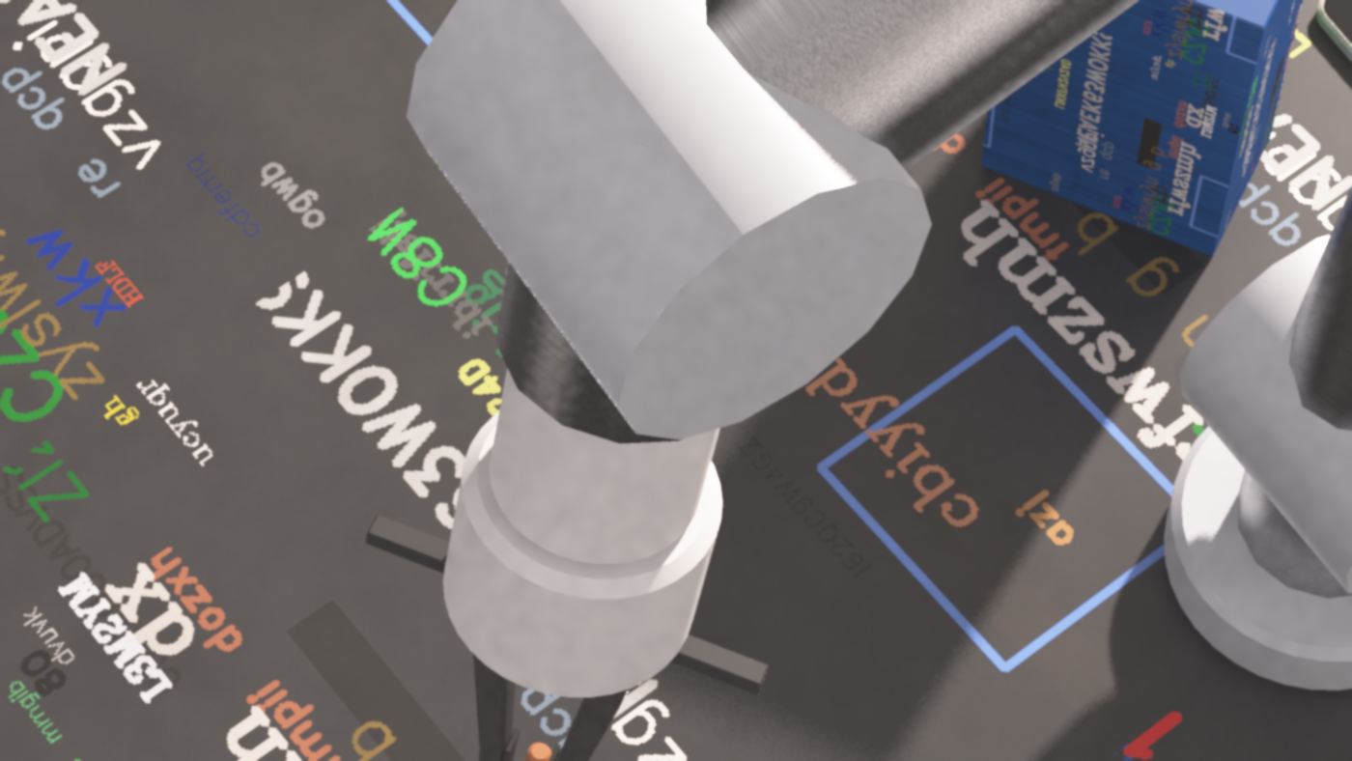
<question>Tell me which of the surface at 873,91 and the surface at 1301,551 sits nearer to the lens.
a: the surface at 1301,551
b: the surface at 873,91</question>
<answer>b</answer>
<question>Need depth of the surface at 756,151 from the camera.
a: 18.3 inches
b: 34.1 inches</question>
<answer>b</answer>
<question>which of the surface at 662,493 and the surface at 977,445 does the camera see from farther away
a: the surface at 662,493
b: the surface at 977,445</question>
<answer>b</answer>
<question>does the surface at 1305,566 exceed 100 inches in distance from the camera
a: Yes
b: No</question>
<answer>b</answer>
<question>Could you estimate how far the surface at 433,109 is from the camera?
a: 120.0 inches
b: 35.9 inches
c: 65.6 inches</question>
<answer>b</answer>
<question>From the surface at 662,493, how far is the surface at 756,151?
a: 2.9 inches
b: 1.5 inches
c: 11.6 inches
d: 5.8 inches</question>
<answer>d</answer>
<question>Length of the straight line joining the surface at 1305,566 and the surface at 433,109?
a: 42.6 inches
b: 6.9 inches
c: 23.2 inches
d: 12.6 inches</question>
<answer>c</answer>
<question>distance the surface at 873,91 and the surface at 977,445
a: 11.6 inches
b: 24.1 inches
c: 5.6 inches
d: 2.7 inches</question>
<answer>b</answer>
